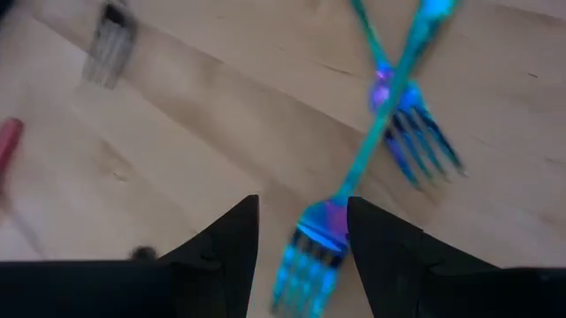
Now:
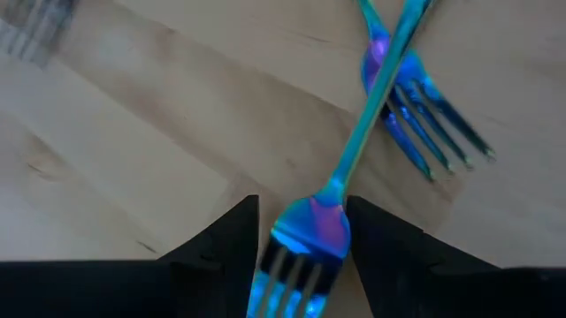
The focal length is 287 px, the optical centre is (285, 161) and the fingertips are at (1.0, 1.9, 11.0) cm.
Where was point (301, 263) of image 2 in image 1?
[317, 247]
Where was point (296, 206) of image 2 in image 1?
[316, 205]
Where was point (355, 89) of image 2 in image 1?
[364, 113]
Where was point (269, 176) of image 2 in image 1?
[294, 181]
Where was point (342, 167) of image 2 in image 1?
[353, 175]
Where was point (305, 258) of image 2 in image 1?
[322, 246]
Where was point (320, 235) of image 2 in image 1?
[333, 229]
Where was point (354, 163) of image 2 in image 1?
[362, 172]
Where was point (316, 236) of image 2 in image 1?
[330, 230]
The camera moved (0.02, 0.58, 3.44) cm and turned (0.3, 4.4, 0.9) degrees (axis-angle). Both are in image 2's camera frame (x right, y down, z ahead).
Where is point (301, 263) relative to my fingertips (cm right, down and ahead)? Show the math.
Same point in image 1: (317, 247)
Lens distortion: small, but the point shifts too little to triangulate reliably
Estimated depth ≈ 9.0 cm
Right of the camera = (x - centre x) × depth / focal length = (301 - 285) × 9.0 / 287 = 0.5 cm
Down from the camera = (y - centre y) × depth / focal length = (263 - 161) × 9.0 / 287 = 3.2 cm
Offset = (right, down, depth) - fingertips = (0.5, 3.2, 9.0) - (1.0, 1.9, 11.0) = (-0.5, 1.3, -2.0) cm
Between the fingers? yes
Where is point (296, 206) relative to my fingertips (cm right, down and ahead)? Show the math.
Same point in image 1: (316, 205)
Lens distortion: small
With the camera's turn undone = (316, 205) rotated by (-0.3, -4.4, -0.9) degrees = (295, 206)
Disparity in x = 295 - 296 = -1 px, too small to triangulate
Estimated depth ≈ 9.8 cm
Right of the camera = (x - centre x) × depth / focal length = (296 - 285) × 9.8 / 287 = 0.4 cm
Down from the camera = (y - centre y) × depth / focal length = (206 - 161) × 9.8 / 287 = 1.5 cm
Offset = (right, down, depth) - fingertips = (0.4, 1.5, 9.8) - (1.0, 1.9, 11.0) = (-0.6, -0.4, -1.2) cm
Between the fingers? yes
